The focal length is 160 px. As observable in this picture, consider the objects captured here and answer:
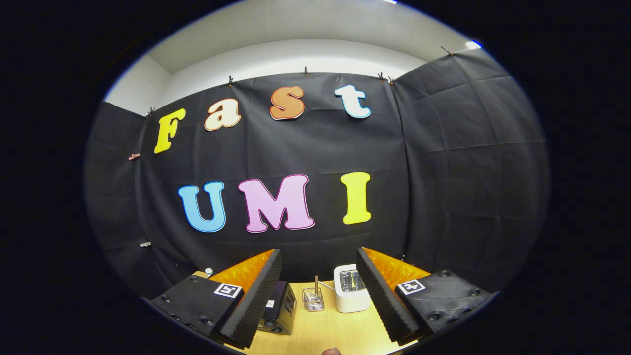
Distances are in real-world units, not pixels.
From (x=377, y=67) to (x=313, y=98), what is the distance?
728 mm

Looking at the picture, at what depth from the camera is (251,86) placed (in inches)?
28.96

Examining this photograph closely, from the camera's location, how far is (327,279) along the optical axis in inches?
32.49

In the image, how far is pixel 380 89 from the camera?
35.03 inches

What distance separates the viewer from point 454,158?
635 millimetres

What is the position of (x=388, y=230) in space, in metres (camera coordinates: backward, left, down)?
(-0.887, -0.417, 0.325)

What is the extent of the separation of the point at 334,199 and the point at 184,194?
0.895 metres

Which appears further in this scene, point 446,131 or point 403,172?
point 403,172

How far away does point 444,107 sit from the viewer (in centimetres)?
61.4

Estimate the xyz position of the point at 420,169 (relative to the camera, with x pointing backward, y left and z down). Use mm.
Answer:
(-842, -612, -98)

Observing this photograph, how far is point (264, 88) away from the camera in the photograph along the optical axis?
75.5 cm

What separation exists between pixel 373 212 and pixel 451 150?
61.6cm

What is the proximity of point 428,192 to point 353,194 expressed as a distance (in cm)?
46.6

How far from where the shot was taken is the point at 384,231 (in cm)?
88.3

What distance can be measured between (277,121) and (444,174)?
0.977 meters

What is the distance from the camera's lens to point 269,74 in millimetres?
770

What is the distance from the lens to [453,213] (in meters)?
0.649

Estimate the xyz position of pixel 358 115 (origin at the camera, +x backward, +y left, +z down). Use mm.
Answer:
(-863, -228, -466)

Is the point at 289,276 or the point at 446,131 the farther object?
the point at 289,276

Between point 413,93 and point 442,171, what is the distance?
62.8 cm
